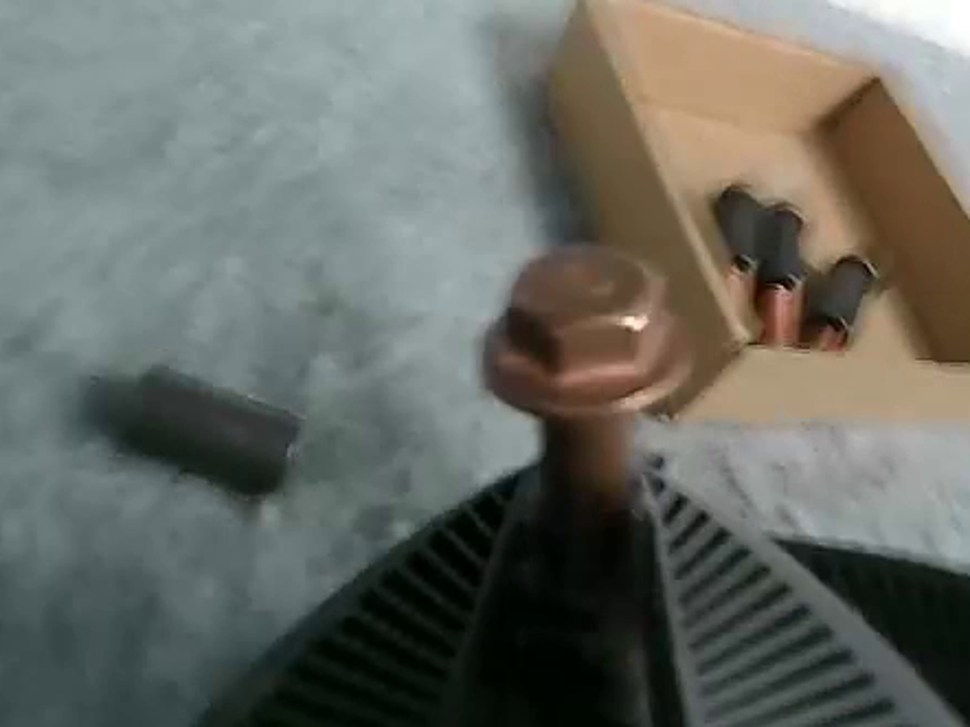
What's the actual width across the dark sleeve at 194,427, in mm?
about 18 mm
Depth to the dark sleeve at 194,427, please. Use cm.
about 20.5 cm
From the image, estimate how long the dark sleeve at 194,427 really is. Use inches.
about 1.8 in
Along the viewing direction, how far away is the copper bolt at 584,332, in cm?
about 10.3 cm
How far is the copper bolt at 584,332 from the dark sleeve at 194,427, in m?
about 0.132 m
